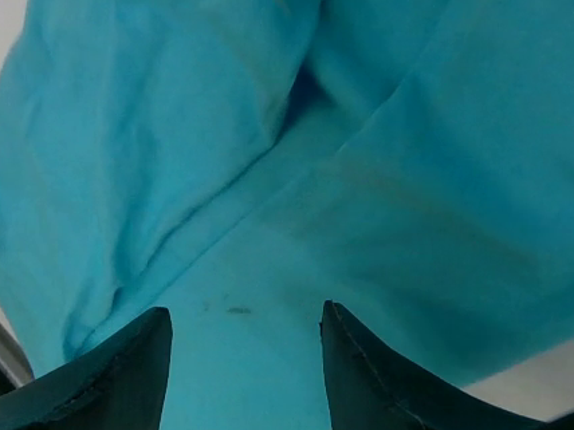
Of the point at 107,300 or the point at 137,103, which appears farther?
the point at 107,300

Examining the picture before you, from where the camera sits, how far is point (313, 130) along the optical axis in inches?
6.32

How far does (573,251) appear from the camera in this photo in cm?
12.6

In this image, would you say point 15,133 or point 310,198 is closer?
point 310,198

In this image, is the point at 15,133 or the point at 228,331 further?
the point at 15,133

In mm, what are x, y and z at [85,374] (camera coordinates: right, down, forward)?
(-36, 28, 91)

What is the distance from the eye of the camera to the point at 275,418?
0.210m

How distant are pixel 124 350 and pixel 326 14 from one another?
10.1cm

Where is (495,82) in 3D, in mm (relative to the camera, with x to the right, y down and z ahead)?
(48, -30, 125)

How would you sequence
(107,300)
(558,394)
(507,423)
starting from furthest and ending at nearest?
1. (107,300)
2. (558,394)
3. (507,423)

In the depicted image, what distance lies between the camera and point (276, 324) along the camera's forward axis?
0.635 ft

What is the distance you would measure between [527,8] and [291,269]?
0.102 m

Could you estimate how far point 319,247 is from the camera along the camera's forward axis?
170 mm

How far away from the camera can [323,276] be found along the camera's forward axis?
17.3 cm

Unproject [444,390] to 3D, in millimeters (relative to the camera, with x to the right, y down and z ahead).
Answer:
(25, 28, 85)

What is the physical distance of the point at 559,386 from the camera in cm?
14.2

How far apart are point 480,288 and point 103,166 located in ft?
0.484

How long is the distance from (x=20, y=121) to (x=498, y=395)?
226 millimetres

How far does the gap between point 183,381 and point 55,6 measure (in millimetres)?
166

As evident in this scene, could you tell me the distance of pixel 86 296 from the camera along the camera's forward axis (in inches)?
10.24

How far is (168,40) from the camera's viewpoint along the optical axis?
0.177m

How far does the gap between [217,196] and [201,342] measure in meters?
0.070

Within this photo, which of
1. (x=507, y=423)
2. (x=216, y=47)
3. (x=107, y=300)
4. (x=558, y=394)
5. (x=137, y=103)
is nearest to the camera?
(x=507, y=423)
